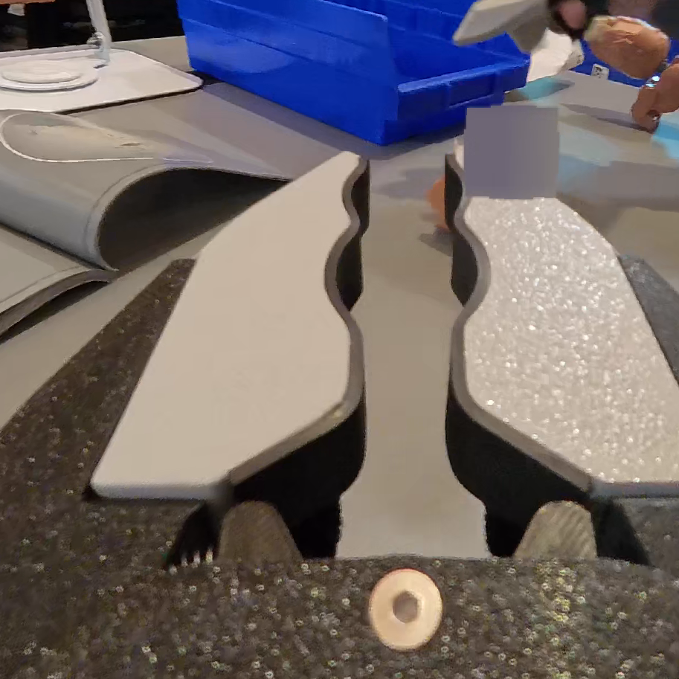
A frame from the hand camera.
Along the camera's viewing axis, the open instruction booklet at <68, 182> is 28.5 centimetres out.
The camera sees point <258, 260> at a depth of 9.6 centimetres.
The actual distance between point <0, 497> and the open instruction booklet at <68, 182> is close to 24.8 centimetres.
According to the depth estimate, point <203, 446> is 7.4 centimetres from the camera.
